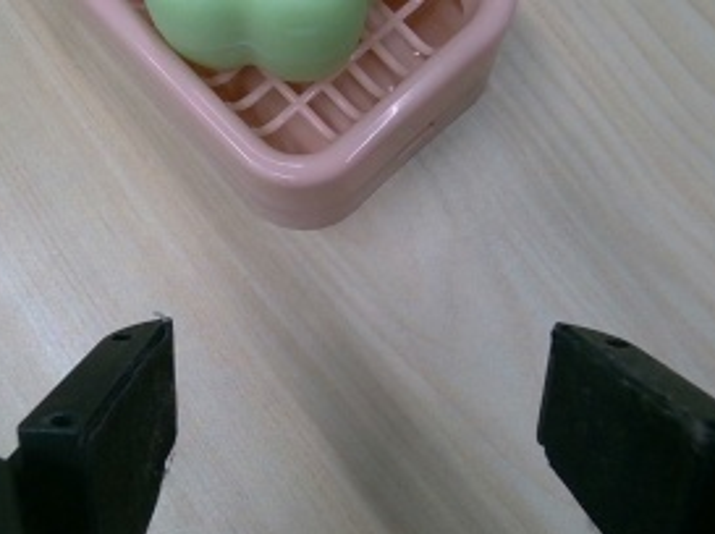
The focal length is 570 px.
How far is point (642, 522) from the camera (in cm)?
7.4
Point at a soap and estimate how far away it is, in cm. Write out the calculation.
Location: (260, 32)
Edges: (168, 41), (357, 41)
Size in pixels = 357 - 168 = 189 px
Actual size: about 4.4 cm
Depth = focal length * actual size / size in pixels = 570 * 4.4 / 189 = 13.3 cm
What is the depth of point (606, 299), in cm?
16.2
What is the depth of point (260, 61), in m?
0.139
